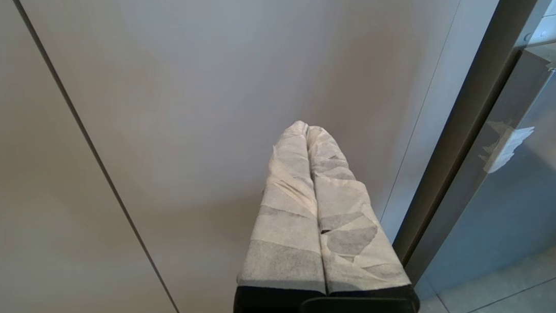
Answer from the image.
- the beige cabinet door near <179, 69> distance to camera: 347 millimetres
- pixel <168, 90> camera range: 359 millimetres
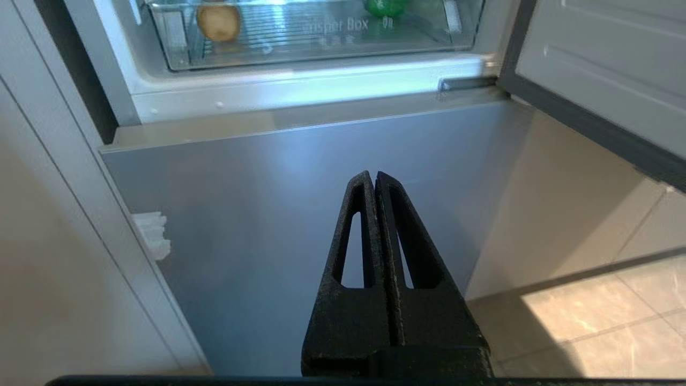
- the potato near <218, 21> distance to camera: 497 millimetres
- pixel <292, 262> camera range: 598 millimetres
